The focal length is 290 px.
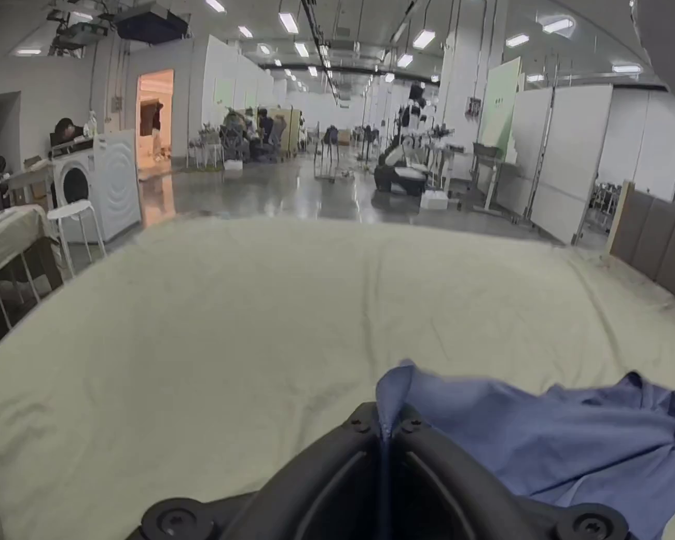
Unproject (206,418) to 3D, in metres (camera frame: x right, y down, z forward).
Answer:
(-0.162, 0.172, 0.304)

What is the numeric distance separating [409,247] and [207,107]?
716.3cm

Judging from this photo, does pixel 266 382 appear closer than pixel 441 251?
Yes

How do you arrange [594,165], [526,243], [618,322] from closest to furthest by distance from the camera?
[618,322], [526,243], [594,165]

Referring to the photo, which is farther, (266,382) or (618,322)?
(618,322)

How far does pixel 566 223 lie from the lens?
2408 mm

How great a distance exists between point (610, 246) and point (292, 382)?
1.53 metres

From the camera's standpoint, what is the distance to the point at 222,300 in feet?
1.77

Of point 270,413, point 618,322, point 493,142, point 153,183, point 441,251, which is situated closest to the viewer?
point 270,413

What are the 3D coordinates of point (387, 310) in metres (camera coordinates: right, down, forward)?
(0.090, 0.075, 0.530)

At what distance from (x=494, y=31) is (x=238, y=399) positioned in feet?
23.81

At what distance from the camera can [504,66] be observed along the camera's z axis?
3.01 metres

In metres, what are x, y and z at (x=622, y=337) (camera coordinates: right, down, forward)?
(0.629, 0.152, 0.433)

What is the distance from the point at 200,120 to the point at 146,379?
7191mm

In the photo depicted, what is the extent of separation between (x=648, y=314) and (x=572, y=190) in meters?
2.54

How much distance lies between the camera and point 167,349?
1.327 feet

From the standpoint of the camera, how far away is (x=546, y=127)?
266.2 cm

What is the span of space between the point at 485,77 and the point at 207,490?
6.91m

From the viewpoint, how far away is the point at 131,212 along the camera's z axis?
2.29m

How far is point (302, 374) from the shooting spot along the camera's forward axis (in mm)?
382

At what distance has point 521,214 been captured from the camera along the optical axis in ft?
10.83

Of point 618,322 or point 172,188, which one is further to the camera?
point 172,188

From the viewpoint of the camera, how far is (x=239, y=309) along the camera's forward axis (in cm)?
51.5
